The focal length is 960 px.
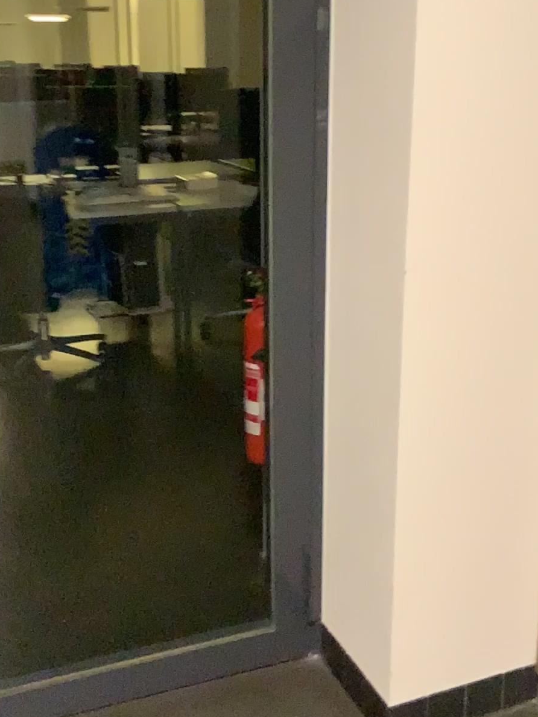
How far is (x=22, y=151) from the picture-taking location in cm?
483

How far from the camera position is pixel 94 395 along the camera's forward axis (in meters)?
4.08

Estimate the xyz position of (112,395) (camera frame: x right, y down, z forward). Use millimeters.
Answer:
(-666, 157, 4065)

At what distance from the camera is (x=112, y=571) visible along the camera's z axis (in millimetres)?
2761

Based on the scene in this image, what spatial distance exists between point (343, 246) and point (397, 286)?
195mm

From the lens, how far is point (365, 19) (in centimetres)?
180

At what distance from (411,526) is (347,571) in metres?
0.27

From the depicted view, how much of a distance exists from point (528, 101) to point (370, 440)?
0.73m

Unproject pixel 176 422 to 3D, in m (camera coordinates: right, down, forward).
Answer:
(-0.37, 0.25, 3.81)

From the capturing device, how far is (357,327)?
6.52 feet

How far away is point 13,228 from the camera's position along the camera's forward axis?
4293 mm

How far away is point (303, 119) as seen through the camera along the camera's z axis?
2.05 m

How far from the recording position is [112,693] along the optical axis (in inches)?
85.8

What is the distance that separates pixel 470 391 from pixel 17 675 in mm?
1222

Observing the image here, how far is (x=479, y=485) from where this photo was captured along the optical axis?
2024mm

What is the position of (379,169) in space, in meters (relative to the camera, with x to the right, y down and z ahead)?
(0.21, -0.36, 1.83)
